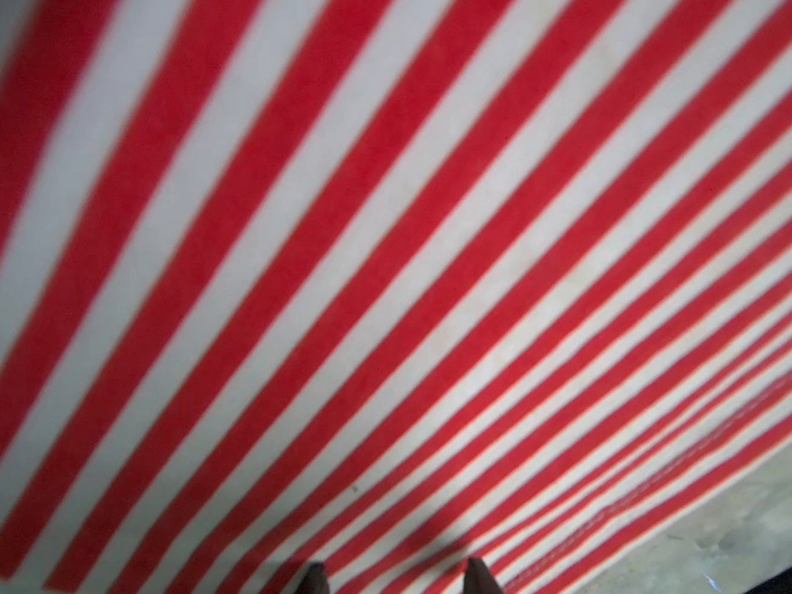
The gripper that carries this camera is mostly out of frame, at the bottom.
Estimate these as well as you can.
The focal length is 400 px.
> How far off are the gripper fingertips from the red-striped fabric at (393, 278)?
The red-striped fabric at (393, 278) is 70 mm away.
